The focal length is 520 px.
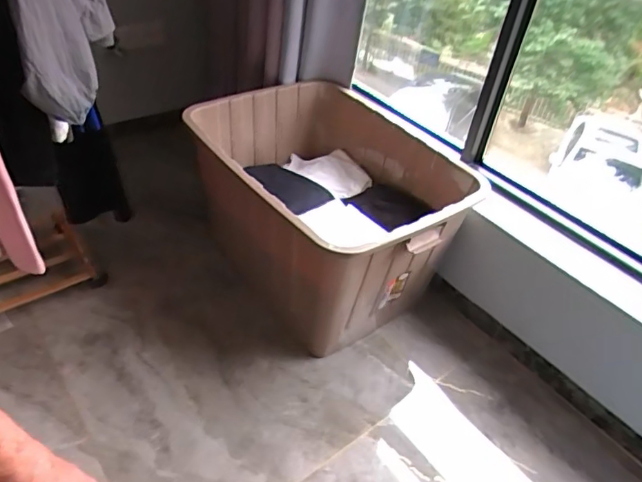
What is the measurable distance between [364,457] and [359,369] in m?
0.244

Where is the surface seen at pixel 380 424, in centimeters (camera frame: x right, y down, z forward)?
(14.9, 46.3, 130.3)

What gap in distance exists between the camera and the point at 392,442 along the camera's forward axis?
4.177 feet

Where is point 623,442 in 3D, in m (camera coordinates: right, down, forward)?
(0.755, 0.503, 1.289)

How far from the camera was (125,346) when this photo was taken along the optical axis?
1.363m

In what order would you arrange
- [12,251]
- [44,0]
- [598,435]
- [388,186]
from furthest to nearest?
1. [388,186]
2. [598,435]
3. [12,251]
4. [44,0]

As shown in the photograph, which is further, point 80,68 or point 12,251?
point 12,251

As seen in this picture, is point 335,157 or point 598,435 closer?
point 598,435

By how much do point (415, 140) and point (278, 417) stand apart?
2.875 ft

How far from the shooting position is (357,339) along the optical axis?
1461 mm

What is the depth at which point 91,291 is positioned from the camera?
1463 millimetres

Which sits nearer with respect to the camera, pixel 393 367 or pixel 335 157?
pixel 393 367

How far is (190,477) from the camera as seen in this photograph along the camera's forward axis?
1.160 metres

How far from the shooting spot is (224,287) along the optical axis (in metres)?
1.655

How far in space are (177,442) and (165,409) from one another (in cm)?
9.2

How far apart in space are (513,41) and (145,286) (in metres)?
1.200

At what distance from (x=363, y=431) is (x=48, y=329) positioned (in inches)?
35.06

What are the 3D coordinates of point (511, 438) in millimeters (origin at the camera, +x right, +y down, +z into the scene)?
(481, 500, 1305)

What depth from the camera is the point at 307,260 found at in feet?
4.611

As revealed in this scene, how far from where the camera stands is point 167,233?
1.807 meters

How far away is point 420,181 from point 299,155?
0.423m

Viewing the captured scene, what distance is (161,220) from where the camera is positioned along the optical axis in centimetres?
183.1

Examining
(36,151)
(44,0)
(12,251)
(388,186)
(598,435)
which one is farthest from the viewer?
(388,186)
